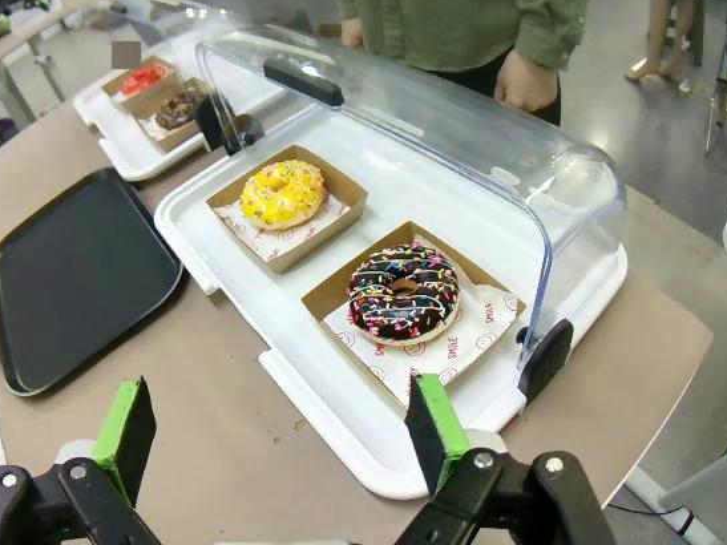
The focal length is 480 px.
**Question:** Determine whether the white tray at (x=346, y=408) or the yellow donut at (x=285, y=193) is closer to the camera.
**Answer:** The white tray is the nearer one.

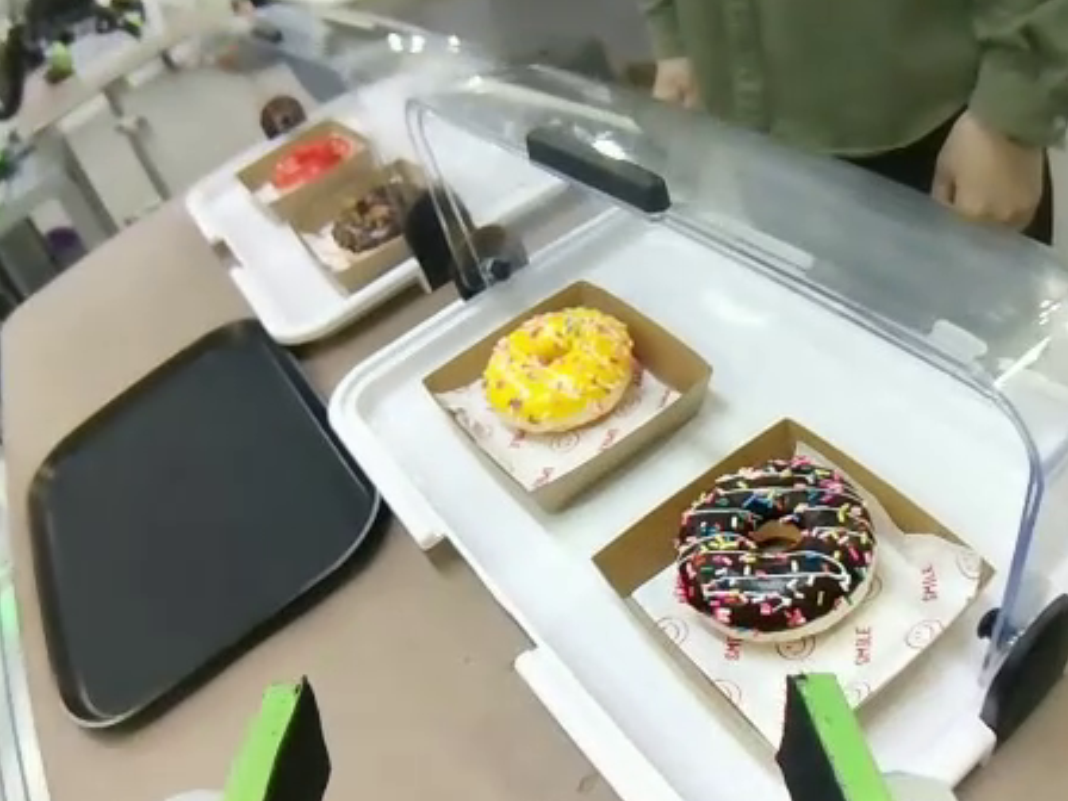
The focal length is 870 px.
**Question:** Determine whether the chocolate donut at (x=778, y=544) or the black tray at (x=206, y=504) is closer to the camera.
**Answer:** The chocolate donut is the nearer one.

